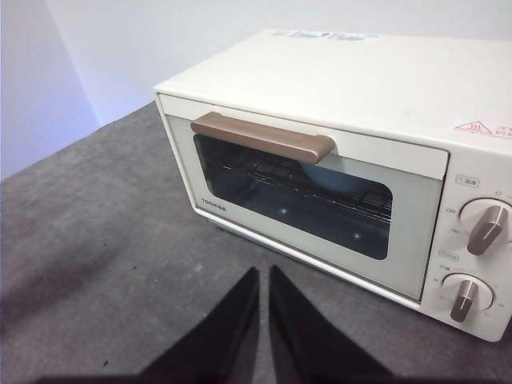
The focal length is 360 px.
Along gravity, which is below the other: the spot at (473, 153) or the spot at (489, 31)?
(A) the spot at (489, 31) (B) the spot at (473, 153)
A
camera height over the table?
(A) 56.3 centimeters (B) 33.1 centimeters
B
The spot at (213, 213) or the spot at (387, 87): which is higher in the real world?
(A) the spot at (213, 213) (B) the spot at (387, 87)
B
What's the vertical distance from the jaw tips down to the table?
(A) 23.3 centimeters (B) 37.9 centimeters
A
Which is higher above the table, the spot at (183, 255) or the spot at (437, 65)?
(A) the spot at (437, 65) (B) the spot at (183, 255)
A
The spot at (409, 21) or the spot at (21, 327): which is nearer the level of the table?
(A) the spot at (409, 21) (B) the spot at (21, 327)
B
